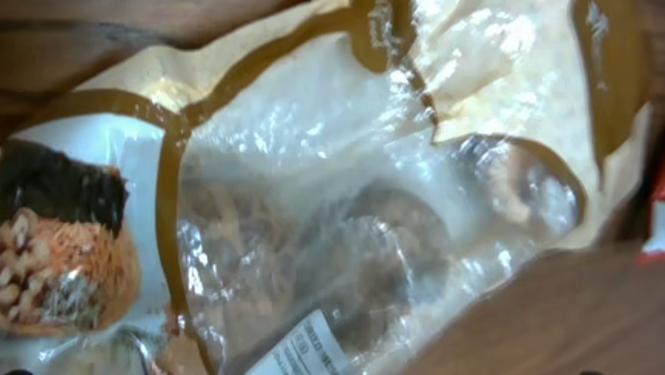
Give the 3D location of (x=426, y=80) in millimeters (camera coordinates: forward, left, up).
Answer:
(136, -24, 28)

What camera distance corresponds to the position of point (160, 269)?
0.105 metres

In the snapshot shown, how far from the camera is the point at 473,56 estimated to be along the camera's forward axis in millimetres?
140

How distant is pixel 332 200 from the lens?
130mm

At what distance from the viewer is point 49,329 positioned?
0.090 m

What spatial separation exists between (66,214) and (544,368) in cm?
23.7

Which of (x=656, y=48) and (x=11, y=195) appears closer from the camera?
(x=11, y=195)

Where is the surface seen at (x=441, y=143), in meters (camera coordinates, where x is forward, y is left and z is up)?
(0.141, -0.030, 0.012)

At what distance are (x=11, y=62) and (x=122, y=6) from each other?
0.084 feet

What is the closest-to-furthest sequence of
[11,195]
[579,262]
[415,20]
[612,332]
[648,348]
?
1. [11,195]
2. [415,20]
3. [579,262]
4. [612,332]
5. [648,348]

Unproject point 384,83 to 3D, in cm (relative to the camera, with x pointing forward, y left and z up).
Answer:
(13.1, -1.3, 2.6)

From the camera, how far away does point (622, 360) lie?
11.37 inches

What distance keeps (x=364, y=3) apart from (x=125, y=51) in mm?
58

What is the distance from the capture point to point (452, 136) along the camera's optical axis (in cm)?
14.2

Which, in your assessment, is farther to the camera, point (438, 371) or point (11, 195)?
point (438, 371)

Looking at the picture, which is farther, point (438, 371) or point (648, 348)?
point (648, 348)

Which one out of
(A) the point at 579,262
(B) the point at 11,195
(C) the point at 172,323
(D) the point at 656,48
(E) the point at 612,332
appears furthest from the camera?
(E) the point at 612,332

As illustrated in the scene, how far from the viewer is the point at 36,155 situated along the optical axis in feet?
0.287

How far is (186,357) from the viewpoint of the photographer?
0.111 metres

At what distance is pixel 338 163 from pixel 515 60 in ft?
0.194

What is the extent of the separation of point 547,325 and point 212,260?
0.183 metres

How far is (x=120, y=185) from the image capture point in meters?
0.097
